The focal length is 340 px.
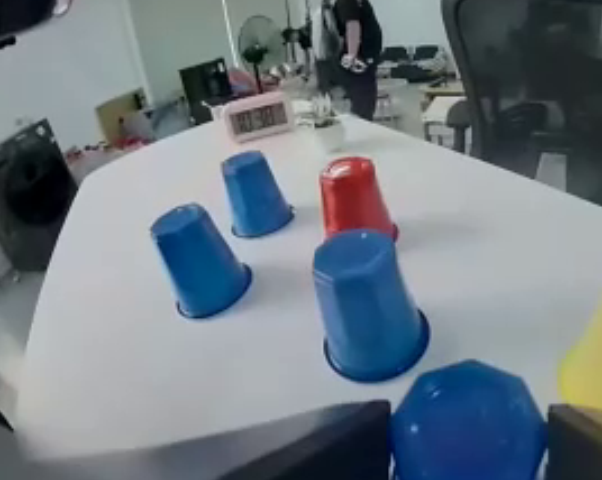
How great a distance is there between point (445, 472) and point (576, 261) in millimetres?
241

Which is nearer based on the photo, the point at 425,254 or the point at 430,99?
the point at 425,254

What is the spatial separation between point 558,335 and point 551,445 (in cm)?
14.6

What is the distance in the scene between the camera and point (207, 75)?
13.469 feet

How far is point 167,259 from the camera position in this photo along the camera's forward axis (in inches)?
11.30

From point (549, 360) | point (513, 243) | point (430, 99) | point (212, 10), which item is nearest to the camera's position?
point (549, 360)

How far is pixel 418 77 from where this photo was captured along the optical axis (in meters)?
5.363

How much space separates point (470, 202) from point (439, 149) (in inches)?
6.85

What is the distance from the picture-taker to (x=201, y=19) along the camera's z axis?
4343mm

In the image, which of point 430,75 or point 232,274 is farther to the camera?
point 430,75

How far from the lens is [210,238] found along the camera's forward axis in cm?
29.4

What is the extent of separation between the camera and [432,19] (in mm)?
4915

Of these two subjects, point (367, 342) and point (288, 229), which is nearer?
point (367, 342)

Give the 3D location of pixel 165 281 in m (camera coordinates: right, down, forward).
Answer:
(-0.139, 0.041, 0.371)

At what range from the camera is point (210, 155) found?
2.277ft

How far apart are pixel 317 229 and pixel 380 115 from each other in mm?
4058

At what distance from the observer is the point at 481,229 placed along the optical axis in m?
0.289

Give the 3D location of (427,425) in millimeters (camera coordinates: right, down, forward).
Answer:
(29, 50, 79)

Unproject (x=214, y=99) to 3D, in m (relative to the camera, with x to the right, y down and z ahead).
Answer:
(-1.101, -1.618, 4.185)

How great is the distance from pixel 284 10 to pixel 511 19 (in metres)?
6.140

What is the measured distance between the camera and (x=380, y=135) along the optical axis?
1.906ft

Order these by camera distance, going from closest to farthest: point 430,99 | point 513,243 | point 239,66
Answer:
point 513,243
point 430,99
point 239,66

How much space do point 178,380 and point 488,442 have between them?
0.239 m
